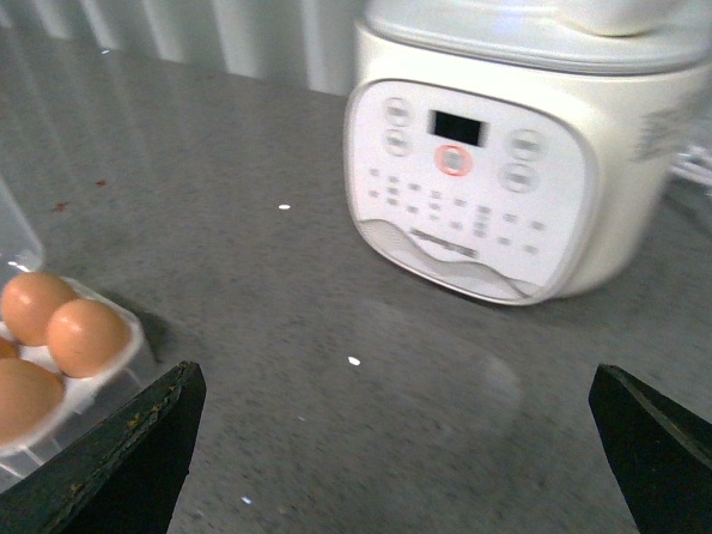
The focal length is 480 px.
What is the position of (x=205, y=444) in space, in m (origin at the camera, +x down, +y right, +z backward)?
(0.101, -0.085, -0.266)

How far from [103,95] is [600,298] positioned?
2.240 feet

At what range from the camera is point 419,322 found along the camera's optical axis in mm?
326

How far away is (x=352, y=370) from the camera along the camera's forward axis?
0.30 metres

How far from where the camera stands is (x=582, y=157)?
0.22m

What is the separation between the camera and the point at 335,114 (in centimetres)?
58.1

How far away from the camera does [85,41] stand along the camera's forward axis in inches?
33.93

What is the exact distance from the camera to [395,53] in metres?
0.26

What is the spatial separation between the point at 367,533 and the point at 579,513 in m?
0.10

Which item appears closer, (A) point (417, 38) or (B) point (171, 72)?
(A) point (417, 38)

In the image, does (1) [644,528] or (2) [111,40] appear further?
(2) [111,40]

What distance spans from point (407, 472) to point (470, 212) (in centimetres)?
14.7

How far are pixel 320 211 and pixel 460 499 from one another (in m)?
0.27

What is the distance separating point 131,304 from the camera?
354mm

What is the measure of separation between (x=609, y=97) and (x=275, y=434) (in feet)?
0.79

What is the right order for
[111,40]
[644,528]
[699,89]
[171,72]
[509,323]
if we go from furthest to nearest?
1. [111,40]
2. [171,72]
3. [509,323]
4. [699,89]
5. [644,528]

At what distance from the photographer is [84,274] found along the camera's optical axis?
0.38m

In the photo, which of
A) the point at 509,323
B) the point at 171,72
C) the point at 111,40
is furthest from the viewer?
the point at 111,40

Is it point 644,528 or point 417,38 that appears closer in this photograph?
point 644,528

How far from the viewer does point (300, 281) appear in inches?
14.26

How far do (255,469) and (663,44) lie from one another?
0.29 metres

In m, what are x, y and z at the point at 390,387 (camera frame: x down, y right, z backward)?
(0.073, 0.021, -0.289)

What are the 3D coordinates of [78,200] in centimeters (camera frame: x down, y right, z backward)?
(-6.6, -27.6, -46.7)
